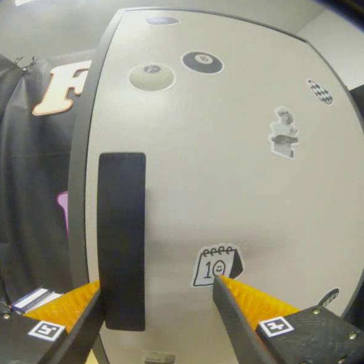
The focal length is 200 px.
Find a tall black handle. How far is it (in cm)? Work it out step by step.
Position in the image: (122, 237)
Opposite edges: (97, 242), (144, 242)
Apparent size = 144 - 97 = 47 px
Actual size ≈ 2.9 cm
Depth = focal length · actual size / apparent size = 200 · 2.9 / 47 = 12.3 cm
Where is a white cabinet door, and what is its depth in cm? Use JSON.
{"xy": [244, 189], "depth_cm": 15.5}
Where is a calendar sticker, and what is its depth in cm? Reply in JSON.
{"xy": [217, 266], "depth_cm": 15.5}
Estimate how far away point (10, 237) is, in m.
0.583
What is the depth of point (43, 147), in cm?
60.5
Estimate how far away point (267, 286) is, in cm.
15.8
